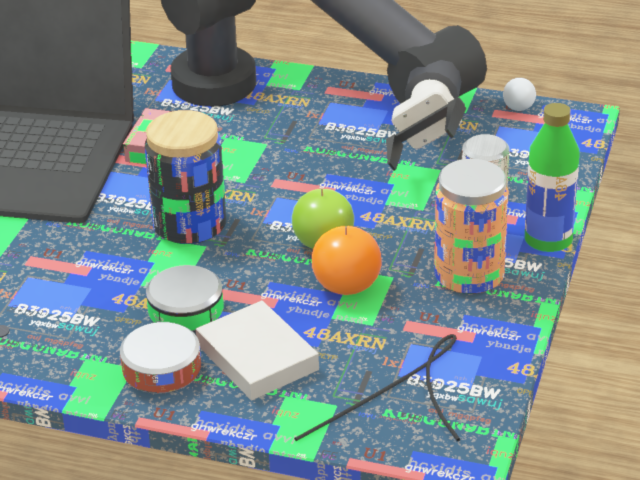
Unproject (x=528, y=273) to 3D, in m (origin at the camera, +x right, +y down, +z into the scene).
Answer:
(0.240, 0.038, 1.986)

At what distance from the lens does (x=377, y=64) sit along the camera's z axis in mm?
3854

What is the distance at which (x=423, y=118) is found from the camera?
6.892 ft

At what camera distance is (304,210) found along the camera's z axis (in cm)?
199.6

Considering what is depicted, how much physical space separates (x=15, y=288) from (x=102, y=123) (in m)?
0.339

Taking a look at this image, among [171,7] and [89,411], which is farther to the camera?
[171,7]

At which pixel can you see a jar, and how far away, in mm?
(185, 177), 1984 mm

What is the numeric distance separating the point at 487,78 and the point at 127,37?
1.711 metres

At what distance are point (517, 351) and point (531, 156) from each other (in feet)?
0.769

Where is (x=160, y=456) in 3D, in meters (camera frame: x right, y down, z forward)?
(-0.263, 0.357, 2.849)

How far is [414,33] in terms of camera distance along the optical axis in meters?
2.182

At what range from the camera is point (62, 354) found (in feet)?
6.196

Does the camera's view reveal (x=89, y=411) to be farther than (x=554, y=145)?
No

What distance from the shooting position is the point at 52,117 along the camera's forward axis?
2.260m

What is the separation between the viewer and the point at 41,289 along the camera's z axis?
1983 millimetres

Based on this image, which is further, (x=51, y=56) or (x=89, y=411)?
(x=51, y=56)

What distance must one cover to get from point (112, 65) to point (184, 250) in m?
0.317

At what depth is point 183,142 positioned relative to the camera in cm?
197.2
